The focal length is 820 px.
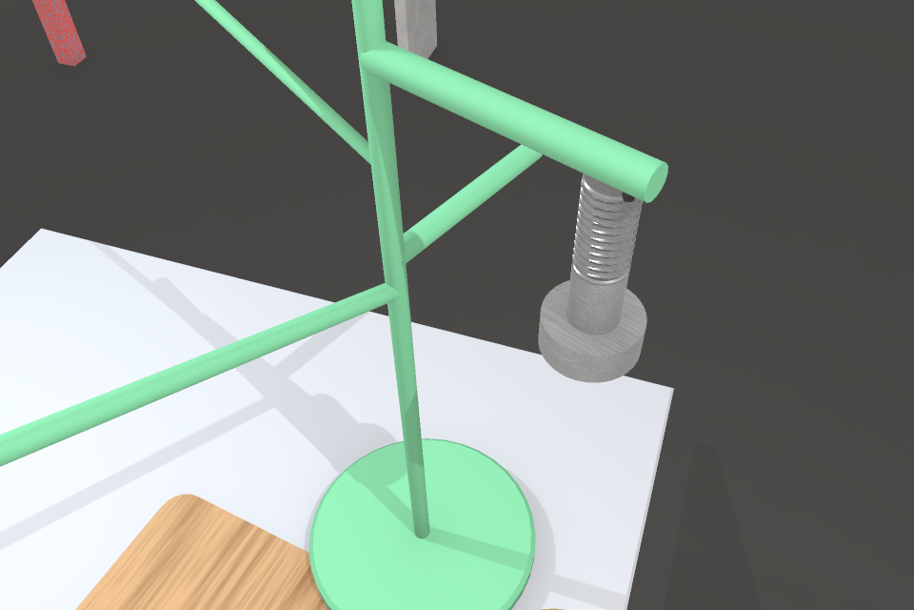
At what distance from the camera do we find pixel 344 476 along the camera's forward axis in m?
0.573

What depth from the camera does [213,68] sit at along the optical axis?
2.347m

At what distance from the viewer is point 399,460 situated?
22.86 inches

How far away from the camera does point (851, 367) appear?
5.163ft

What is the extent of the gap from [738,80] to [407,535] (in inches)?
80.26

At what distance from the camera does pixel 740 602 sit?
1.268 metres

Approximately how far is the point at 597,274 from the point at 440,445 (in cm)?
34.2

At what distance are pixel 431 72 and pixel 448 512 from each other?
0.356 m

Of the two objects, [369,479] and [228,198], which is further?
[228,198]

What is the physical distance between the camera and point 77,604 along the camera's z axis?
0.531 meters

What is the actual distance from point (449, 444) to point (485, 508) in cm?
5.6

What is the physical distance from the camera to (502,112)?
254 mm

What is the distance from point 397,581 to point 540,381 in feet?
0.654

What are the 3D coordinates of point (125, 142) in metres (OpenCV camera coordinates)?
(-0.850, -0.416, 2.112)

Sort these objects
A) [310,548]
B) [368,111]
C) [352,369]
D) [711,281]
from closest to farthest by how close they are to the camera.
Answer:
[368,111] → [310,548] → [352,369] → [711,281]

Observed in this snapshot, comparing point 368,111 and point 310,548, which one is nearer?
point 368,111

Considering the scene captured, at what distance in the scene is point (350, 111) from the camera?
7.181 feet

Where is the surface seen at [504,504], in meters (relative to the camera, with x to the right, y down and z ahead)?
(0.032, 0.135, 0.556)

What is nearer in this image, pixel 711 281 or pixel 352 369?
pixel 352 369

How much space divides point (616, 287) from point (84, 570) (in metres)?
0.445

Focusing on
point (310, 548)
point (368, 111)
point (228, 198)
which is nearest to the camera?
point (368, 111)

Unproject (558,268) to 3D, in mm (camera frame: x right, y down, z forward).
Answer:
(218, -79, 1771)

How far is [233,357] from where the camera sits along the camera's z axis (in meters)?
0.303
